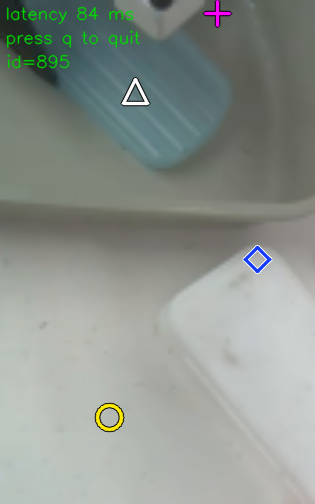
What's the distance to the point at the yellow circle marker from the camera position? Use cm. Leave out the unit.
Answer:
25.9
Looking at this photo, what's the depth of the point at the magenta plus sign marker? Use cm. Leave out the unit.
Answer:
36.7
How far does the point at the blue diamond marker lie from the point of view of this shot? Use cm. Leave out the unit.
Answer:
28.6
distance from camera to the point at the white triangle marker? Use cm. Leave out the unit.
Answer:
30.2
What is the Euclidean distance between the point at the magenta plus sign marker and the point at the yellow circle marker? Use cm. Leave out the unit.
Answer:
31.2
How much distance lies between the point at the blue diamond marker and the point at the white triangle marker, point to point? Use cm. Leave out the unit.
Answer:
13.0
